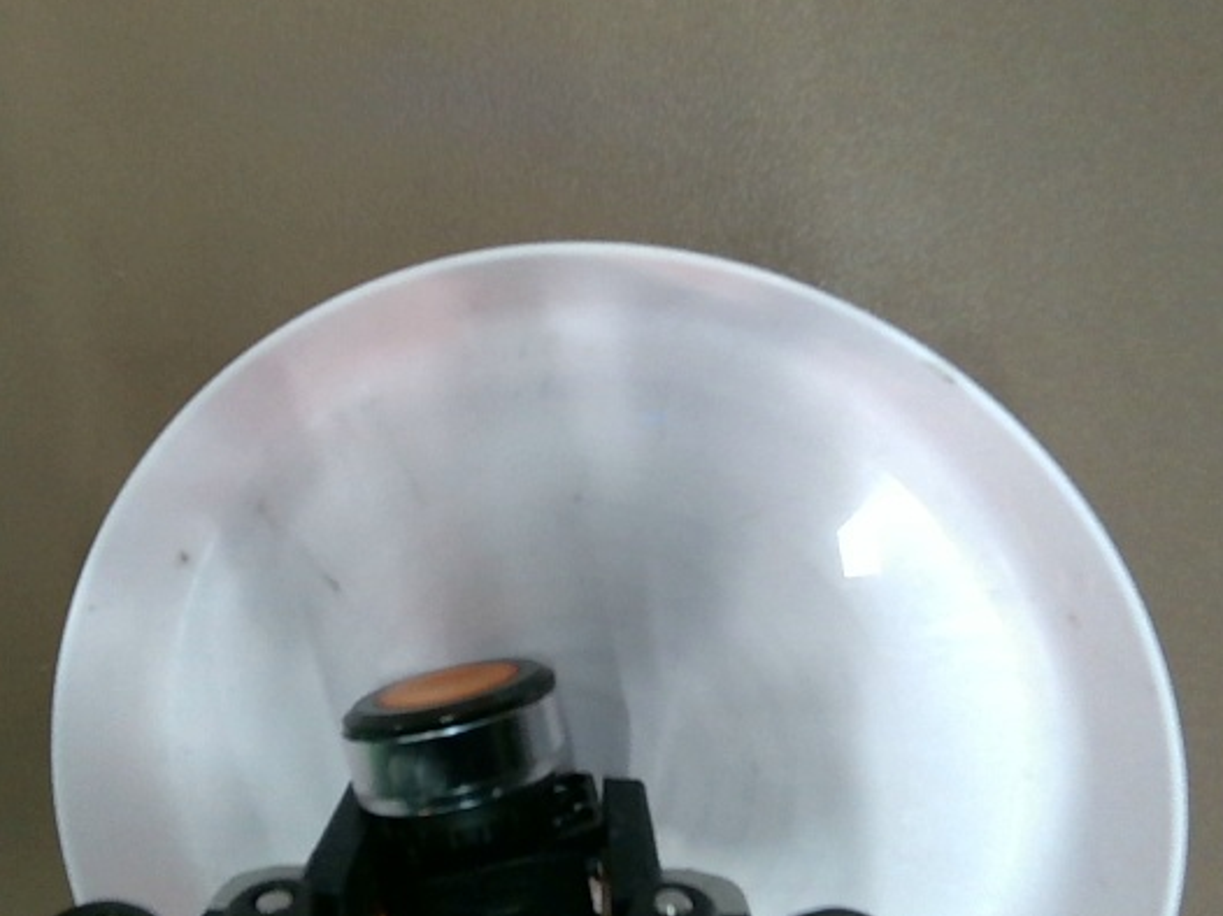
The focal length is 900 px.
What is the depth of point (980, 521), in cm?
14.1
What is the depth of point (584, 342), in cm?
14.6
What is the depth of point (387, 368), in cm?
15.0
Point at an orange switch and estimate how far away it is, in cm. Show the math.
Location: (452, 749)
Edge pixels: (374, 846), (595, 792)
Apparent size = sqrt((595 - 374)**2 + (846 - 792)**2) = 228 px
Actual size ~ 3.6 cm
Depth = focal length * actual size / apparent size = 900 * 3.6 / 228 = 14.2 cm
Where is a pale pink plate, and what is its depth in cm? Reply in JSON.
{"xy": [789, 531], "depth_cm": 15.0}
